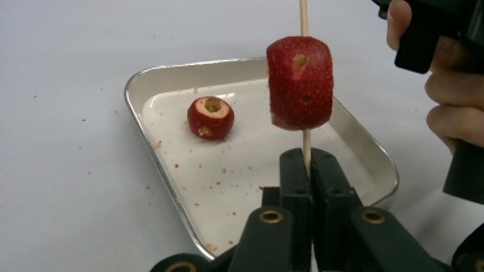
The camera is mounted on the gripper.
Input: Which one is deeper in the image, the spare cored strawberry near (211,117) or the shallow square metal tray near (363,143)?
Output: The shallow square metal tray
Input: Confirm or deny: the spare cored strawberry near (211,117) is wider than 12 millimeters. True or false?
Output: True
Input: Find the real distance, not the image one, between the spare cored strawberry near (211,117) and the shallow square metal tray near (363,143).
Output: 11.7 centimeters
